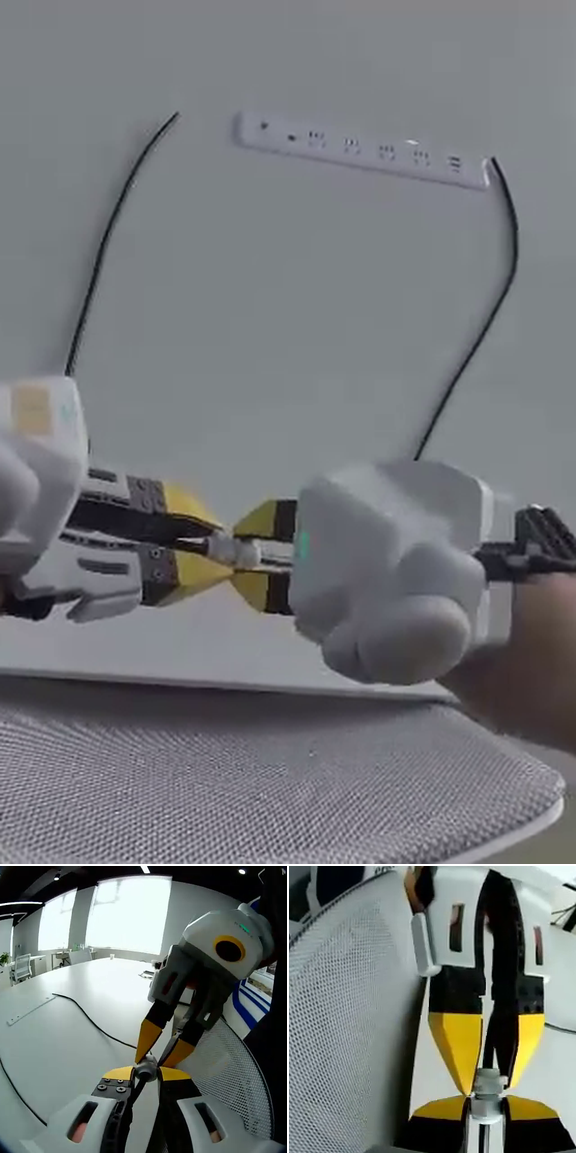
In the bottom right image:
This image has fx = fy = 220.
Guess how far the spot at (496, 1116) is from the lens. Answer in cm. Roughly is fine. About 11 cm.
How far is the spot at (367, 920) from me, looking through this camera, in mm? The spot at (367, 920) sits about 224 mm away.
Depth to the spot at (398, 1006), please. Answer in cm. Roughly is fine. The camera is 30 cm from the spot at (398, 1006).
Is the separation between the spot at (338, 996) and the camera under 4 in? nope
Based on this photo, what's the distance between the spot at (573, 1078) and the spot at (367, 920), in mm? Estimated: 361 mm.
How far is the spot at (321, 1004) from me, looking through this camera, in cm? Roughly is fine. It's roughly 19 cm from the lens.
